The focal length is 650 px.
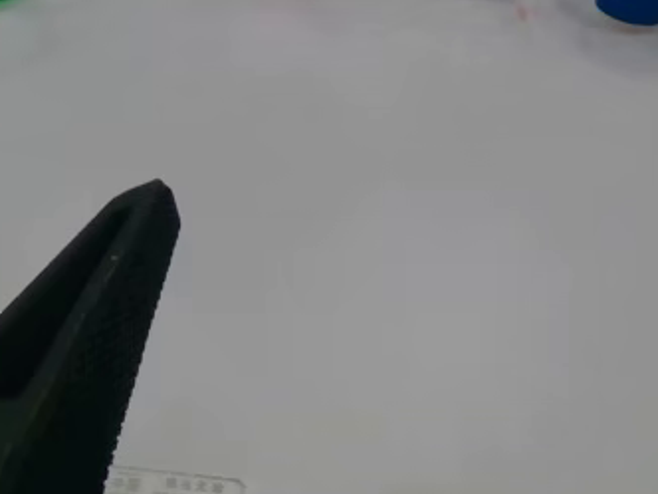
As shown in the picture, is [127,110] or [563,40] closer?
[127,110]

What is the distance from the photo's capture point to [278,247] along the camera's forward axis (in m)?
0.306

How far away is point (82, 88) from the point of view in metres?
0.387

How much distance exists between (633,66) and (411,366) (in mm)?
315

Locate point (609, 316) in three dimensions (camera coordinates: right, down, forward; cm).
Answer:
(12.9, 3.2, 28.6)

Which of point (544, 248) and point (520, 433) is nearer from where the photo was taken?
point (520, 433)

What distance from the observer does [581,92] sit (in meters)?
0.416

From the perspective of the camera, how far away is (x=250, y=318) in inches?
10.90

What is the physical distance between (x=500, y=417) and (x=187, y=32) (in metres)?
0.328

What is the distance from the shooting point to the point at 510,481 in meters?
0.231

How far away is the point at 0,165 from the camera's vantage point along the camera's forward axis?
0.337 metres

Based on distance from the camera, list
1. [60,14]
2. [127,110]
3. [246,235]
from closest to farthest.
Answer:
1. [246,235]
2. [127,110]
3. [60,14]

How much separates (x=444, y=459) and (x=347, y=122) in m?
0.210

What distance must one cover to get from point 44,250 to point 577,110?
1.046 ft

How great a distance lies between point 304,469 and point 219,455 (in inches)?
1.22

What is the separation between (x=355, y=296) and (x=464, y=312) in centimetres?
4.9

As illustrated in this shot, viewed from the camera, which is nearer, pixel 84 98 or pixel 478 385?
pixel 478 385

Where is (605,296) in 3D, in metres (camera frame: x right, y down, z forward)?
(0.131, 0.023, 0.295)

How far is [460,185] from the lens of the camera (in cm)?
34.5

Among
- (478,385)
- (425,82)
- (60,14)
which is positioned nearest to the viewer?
(478,385)

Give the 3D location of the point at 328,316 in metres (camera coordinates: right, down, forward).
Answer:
(0.000, 0.030, 0.279)

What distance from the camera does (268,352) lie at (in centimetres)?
26.6

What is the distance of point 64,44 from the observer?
1.384 ft
